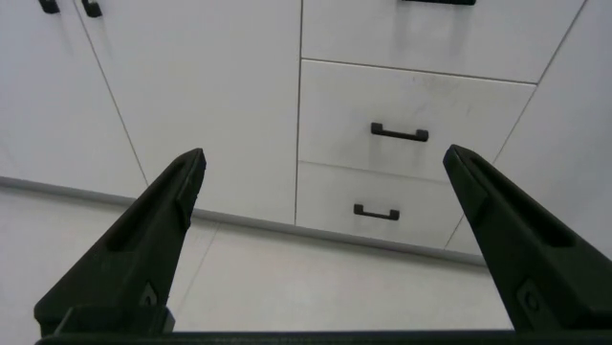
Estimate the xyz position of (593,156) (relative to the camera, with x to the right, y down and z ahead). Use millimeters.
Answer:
(506, -37, 557)

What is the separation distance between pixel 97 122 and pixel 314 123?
1.598 ft

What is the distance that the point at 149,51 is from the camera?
563mm

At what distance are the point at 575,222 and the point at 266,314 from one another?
0.698 meters

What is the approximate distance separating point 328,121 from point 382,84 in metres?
0.115

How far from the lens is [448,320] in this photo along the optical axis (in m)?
0.749

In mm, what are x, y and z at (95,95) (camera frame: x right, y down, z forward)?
(-437, -170, 647)

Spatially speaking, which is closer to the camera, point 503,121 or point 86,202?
point 503,121

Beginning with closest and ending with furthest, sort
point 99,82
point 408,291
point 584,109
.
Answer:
point 584,109 → point 99,82 → point 408,291

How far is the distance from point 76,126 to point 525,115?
35.67 inches

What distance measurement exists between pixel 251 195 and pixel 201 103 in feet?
0.800

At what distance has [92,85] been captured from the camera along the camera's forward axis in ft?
2.082

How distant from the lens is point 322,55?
0.510 meters

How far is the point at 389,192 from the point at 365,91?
23.6 centimetres

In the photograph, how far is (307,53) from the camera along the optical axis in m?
0.512

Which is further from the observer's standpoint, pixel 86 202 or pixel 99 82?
pixel 86 202

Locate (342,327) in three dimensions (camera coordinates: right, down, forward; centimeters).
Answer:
(8.3, 34.4, 72.7)

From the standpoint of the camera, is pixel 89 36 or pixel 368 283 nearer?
pixel 89 36

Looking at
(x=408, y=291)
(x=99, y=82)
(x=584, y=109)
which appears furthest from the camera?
(x=408, y=291)

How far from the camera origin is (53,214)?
90.3 cm

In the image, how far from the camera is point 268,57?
527 millimetres

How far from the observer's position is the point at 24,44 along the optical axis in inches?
23.82

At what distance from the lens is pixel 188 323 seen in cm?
71.5
